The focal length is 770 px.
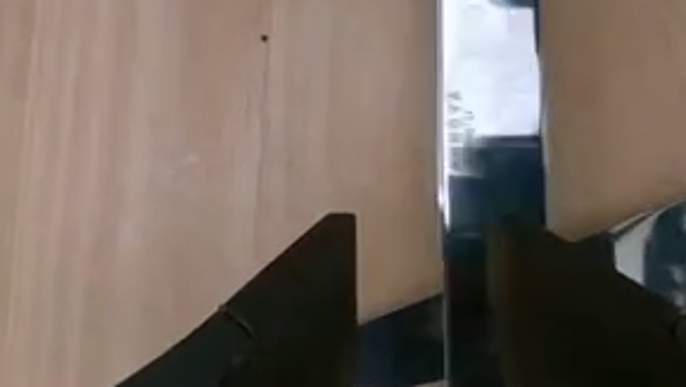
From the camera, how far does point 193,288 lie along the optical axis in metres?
0.14

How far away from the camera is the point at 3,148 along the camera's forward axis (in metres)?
0.15

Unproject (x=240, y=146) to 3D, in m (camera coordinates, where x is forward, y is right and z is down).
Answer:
(0.144, -0.019, -0.009)

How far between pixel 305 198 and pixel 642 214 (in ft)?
0.20

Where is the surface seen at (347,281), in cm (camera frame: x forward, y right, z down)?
(8.9, 0.1, 1.0)

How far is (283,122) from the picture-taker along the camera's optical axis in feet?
0.47

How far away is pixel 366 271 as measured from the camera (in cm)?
14.0

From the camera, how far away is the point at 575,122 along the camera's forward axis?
5.41 inches

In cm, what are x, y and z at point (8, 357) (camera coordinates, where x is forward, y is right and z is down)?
(14.6, -6.2, 3.0)

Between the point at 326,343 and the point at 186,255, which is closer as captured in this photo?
the point at 326,343

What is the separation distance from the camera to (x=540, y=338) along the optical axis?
90 millimetres

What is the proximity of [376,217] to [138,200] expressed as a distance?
0.04 metres

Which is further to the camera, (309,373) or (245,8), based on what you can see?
(245,8)

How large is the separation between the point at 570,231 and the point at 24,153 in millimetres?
103

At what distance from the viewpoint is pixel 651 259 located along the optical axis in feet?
0.44

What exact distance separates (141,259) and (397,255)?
4.7cm

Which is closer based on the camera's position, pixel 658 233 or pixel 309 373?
pixel 309 373

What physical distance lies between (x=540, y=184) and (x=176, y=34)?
0.239 feet

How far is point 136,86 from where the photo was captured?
0.479ft

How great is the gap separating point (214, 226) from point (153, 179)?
0.59 inches

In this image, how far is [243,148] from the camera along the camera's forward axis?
0.14 meters
